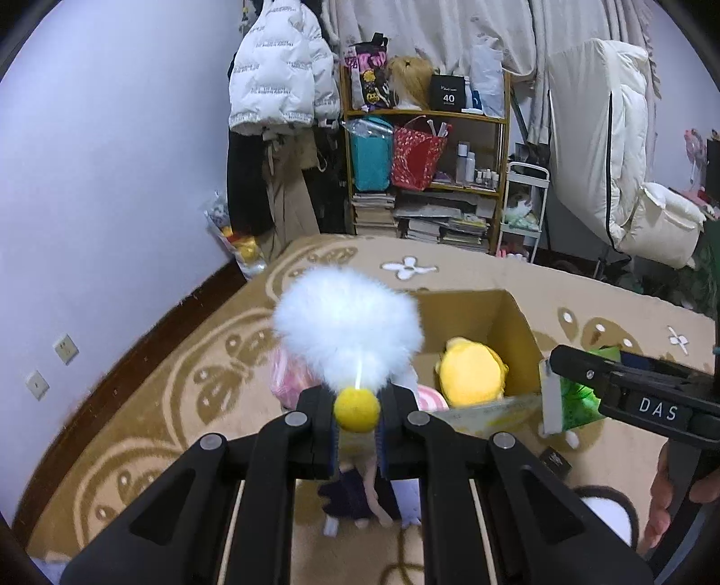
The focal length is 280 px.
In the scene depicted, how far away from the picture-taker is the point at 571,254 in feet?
4.094

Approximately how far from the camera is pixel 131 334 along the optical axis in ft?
2.842

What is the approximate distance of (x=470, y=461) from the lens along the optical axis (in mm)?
63

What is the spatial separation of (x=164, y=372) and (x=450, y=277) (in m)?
0.543

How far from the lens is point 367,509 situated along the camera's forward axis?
198 mm

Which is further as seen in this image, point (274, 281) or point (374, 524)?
point (274, 281)

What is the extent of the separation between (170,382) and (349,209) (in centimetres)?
109.3

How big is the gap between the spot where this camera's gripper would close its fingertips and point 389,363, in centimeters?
3.7

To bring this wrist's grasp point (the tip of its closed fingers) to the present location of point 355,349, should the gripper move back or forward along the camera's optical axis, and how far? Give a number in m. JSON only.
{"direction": "back", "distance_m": 0.034}

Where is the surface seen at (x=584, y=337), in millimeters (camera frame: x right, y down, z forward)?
(400, 77, 359)

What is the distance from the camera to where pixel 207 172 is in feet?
3.473

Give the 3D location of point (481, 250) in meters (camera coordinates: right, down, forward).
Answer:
(0.597, -0.207, 1.221)

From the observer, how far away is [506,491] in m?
0.046

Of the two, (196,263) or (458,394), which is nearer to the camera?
(458,394)

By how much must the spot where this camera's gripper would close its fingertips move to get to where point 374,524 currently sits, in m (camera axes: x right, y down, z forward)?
(0.018, 0.190, 0.070)

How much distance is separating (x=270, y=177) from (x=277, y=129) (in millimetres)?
214

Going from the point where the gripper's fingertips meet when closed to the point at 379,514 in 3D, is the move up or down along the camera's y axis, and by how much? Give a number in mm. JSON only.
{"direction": "down", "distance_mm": 166}

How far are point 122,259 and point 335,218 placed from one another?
3.245 feet

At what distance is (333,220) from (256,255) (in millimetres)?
405

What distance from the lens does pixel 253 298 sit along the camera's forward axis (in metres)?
0.518

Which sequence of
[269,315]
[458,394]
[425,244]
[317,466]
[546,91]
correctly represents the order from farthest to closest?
1. [546,91]
2. [425,244]
3. [269,315]
4. [458,394]
5. [317,466]

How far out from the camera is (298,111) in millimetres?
776

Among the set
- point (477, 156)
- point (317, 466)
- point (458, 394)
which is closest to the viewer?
point (317, 466)

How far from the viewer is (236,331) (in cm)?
44.1

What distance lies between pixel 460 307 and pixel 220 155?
1282mm

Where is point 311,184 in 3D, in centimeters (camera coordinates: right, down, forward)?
(-20.7, -50.6, 120.4)

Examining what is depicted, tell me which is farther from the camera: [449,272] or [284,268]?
[284,268]
